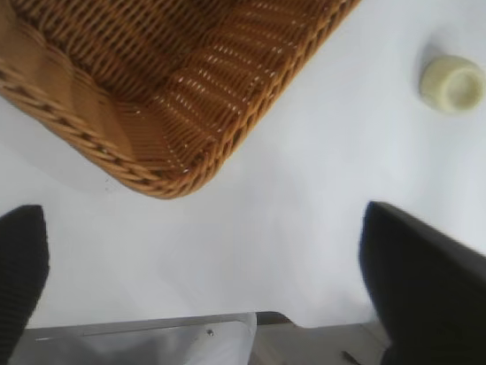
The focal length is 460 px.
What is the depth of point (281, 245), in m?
0.447
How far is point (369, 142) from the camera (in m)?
0.461
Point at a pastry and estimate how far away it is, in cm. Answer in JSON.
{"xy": [452, 84], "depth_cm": 45.3}
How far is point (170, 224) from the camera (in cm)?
38.0
